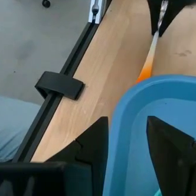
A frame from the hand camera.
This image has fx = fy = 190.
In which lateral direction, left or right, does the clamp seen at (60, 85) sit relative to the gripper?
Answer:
left
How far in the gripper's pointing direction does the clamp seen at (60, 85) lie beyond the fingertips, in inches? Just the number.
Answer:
4.6
